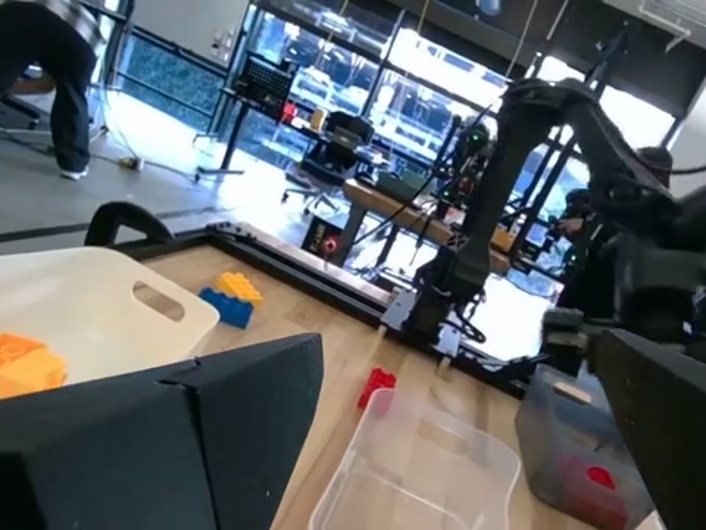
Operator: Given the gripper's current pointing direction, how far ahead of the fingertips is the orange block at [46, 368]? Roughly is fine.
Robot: 16 centimetres or so.
